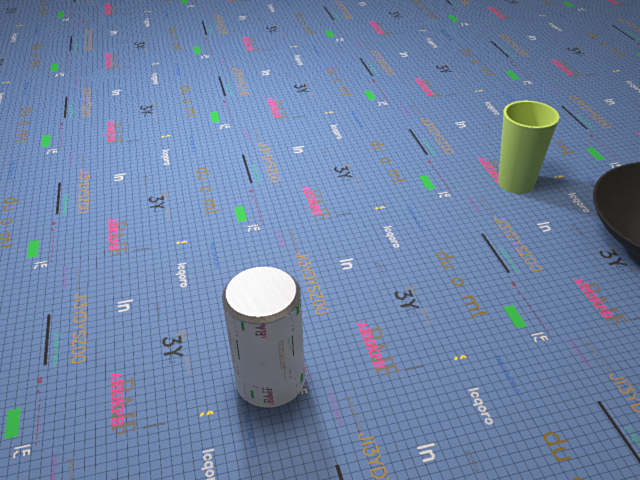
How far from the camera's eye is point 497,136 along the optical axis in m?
0.953

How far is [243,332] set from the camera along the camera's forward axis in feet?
1.763

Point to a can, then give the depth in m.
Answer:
(265, 335), 0.536 m

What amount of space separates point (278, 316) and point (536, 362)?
0.274m

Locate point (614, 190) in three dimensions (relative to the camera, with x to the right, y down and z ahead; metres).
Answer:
(0.361, -0.061, 0.807)

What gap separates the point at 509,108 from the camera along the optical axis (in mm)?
815

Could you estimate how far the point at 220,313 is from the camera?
27.41 inches

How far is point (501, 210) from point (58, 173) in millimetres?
593

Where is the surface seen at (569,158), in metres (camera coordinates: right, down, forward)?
(0.344, -0.112, 0.906)

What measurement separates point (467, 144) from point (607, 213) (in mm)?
228

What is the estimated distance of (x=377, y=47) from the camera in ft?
3.898

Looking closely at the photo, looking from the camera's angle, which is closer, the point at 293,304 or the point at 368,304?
the point at 293,304

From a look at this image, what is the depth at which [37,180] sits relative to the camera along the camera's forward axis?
2.917ft

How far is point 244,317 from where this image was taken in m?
0.528

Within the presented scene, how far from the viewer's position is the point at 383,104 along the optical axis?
1030 mm

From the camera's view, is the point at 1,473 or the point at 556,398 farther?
the point at 556,398

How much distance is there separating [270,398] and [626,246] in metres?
0.423

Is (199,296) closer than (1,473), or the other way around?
(1,473)
